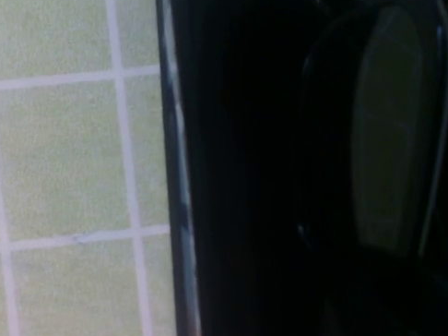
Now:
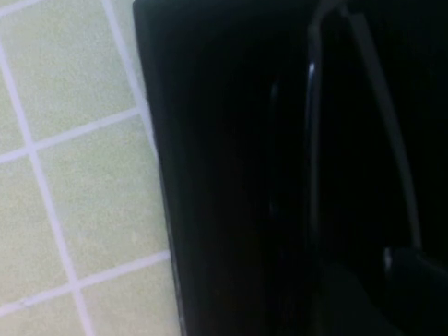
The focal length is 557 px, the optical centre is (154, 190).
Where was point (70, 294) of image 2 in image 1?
[130, 240]
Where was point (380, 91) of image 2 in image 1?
out of view
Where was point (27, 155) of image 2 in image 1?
[112, 80]
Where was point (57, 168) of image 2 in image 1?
[143, 102]
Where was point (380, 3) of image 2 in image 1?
out of view
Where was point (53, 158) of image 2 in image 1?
[140, 90]
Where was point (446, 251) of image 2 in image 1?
out of view
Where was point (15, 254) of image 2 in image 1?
[78, 185]
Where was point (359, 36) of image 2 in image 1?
out of view
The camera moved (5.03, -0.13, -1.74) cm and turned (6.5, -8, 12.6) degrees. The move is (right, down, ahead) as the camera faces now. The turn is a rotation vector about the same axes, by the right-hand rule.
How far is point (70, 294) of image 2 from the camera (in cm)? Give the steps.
In image 1: (130, 240)
Lens distortion: small
Corrected for the turn = (130, 240) rotated by (-6.5, 8, -12.6) degrees = (226, 300)
Shift in x = 226 - 70 = 156 px
Pixels from centre = 226 - 154 = 72 px
Depth = (focal length * move right - pixels from centre * move ahead) / shift = (557 * 5.03 - 72 * (-1.74)) / 156 = (2801.71 - (-125.28)) / 156 = 2926.99 / 156 = 18.8 cm
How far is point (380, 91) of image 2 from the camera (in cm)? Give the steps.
In image 1: out of view, so can't triangulate
Estimated depth ≈ 16.6 cm
